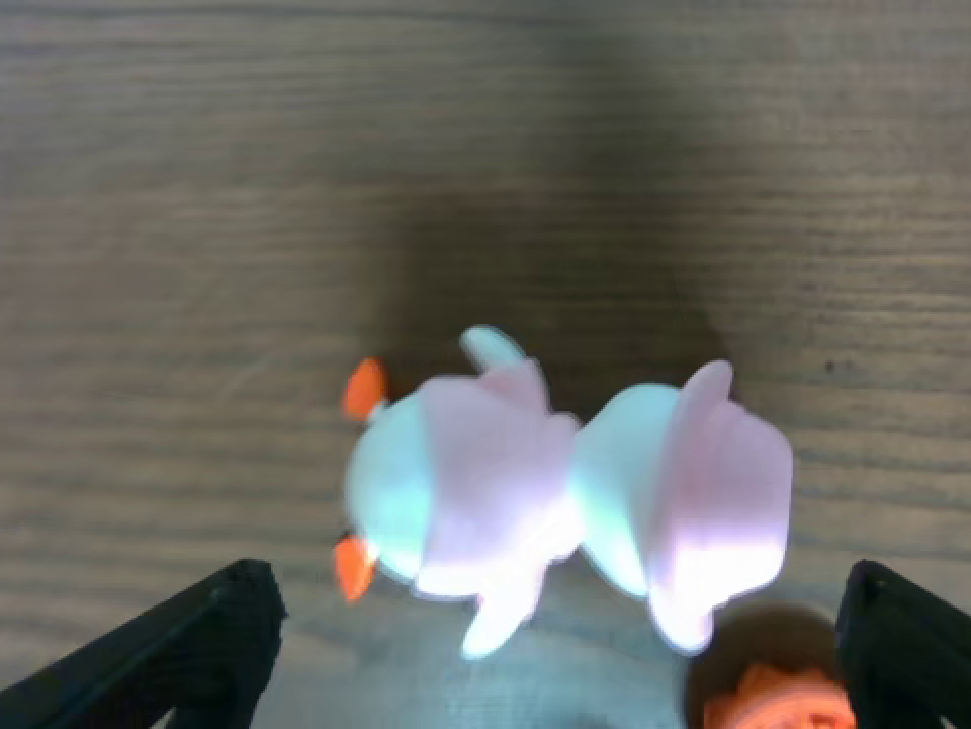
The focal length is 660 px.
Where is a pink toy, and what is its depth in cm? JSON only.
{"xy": [486, 484], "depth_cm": 14.8}
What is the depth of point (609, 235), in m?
0.196
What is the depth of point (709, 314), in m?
0.193
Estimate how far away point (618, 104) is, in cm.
20.1
